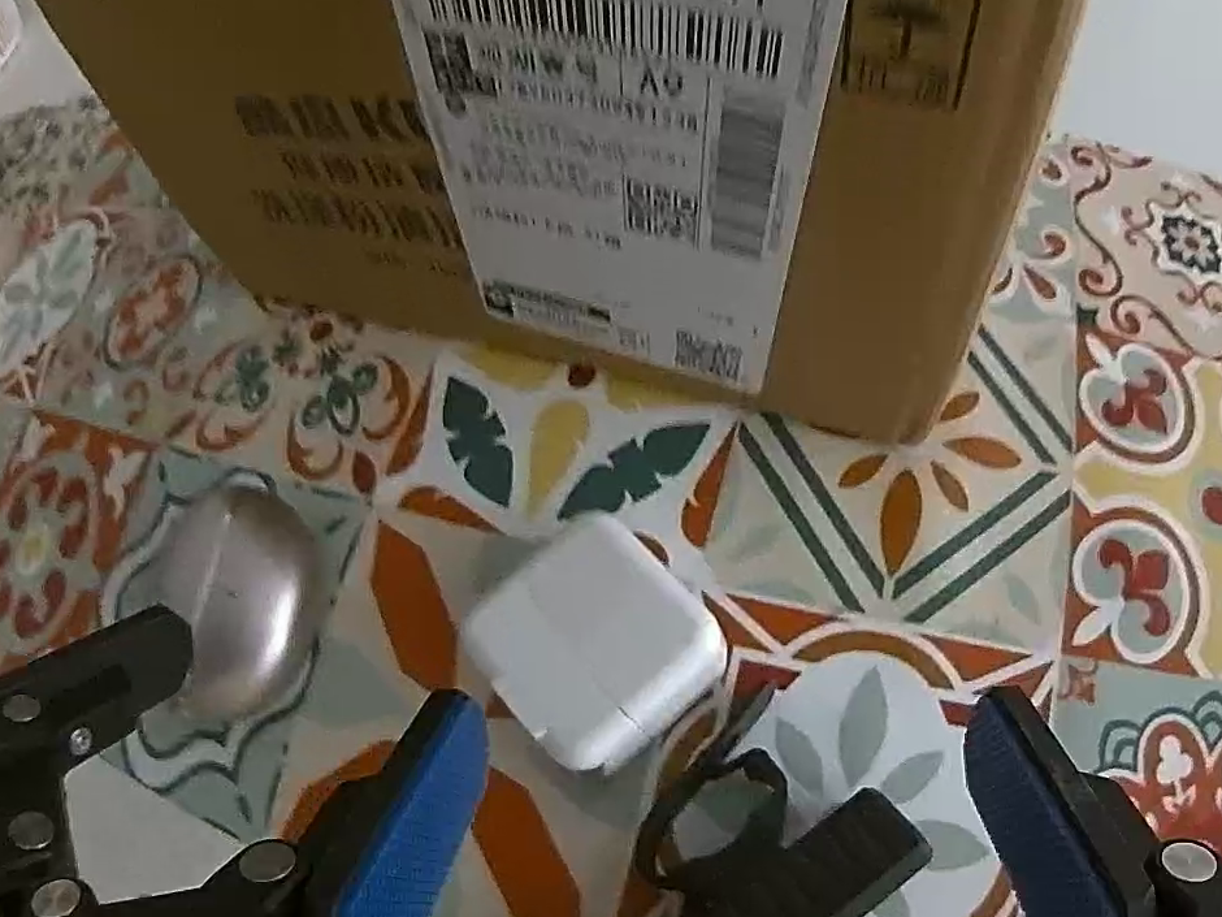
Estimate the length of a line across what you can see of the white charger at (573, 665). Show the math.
Physical size ≈ 4.4 cm
Opposite edges: (515, 714), (676, 579)
Apparent size = √((676 − 515)² + (714 − 579)²) = 210 px
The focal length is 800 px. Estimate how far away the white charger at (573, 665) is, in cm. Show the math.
Depth = focal length × physical size ÷ apparent size = 800 × 4.4 ÷ 210 = 16.8 cm
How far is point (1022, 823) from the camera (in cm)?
9.3
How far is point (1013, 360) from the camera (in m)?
0.220
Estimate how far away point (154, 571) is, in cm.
20.3
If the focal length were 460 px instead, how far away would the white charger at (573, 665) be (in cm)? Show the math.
Depth = focal length × physical size ÷ apparent size = 460 × 4.4 ÷ 210 = 9.6 cm
